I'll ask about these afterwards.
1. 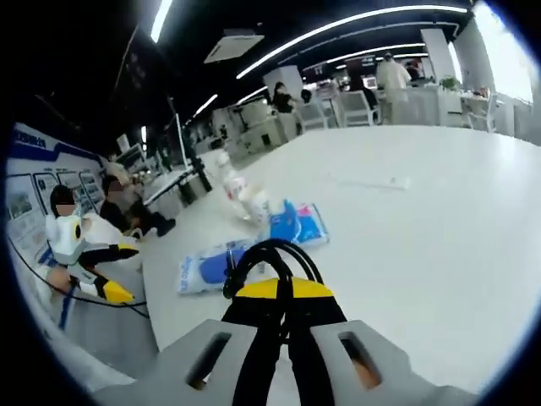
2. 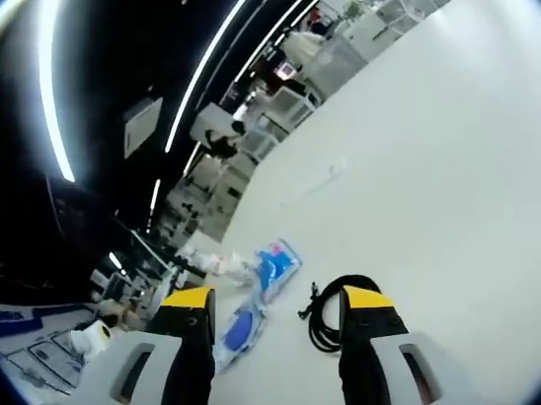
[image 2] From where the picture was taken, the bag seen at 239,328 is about 39.5cm away.
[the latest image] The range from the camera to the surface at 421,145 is 26.6cm.
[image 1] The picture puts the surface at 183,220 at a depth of 63.2cm.
